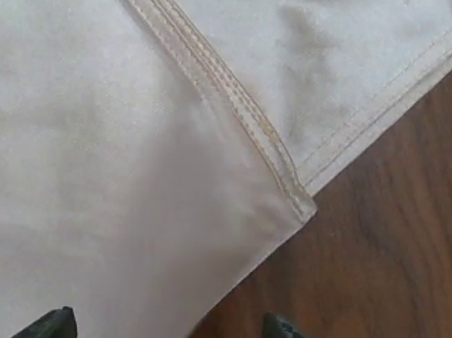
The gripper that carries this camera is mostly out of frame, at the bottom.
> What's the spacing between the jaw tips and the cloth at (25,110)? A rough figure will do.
Close to 90 mm.
